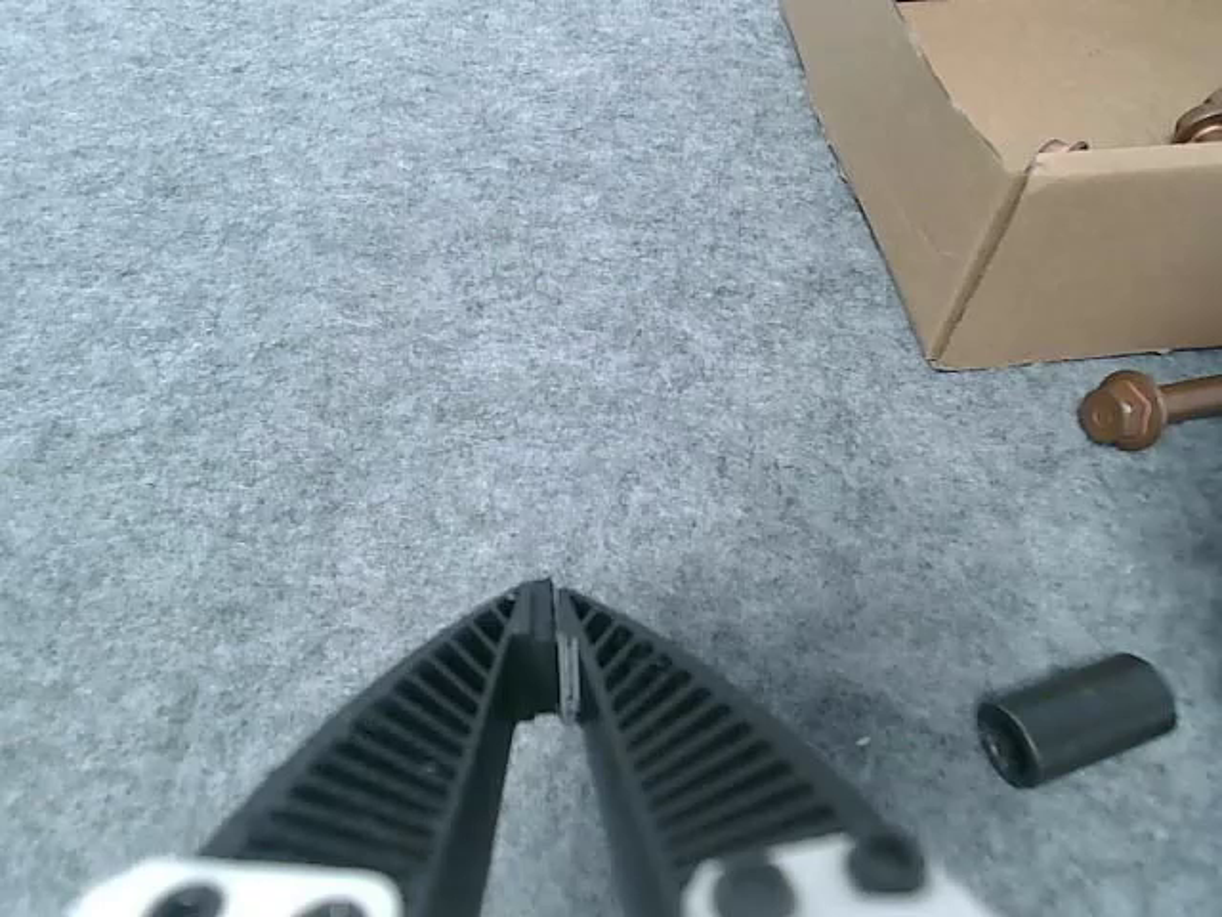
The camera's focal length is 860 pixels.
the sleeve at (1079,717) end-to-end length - 3.8 centimeters
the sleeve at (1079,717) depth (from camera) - 17.2 centimeters
